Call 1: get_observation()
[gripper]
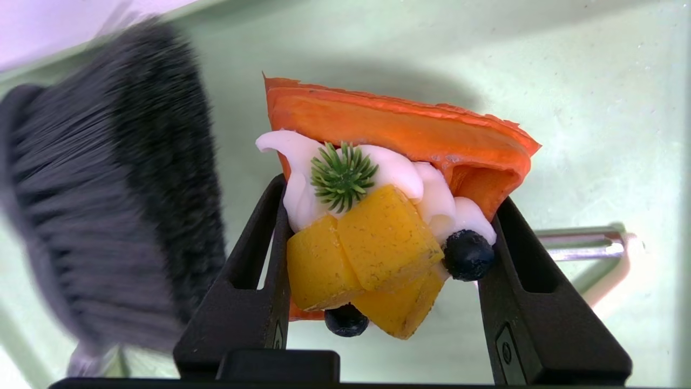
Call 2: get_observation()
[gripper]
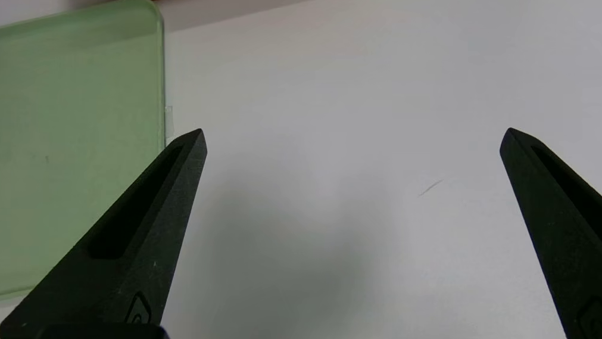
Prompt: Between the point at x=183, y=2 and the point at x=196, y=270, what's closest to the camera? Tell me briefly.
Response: Looks like the point at x=196, y=270.

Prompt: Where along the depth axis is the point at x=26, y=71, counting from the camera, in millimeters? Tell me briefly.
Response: Looks like 378 mm.

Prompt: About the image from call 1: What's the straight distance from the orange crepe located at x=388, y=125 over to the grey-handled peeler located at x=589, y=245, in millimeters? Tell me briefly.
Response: Somewhere around 110 mm.

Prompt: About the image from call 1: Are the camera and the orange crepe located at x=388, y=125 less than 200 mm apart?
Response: yes

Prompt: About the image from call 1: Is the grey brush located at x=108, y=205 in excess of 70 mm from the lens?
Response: yes

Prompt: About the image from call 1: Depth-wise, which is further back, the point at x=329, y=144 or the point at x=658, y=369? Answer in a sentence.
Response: I think the point at x=658, y=369.

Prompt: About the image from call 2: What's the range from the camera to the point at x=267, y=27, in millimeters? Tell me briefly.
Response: Somewhere near 358 mm.

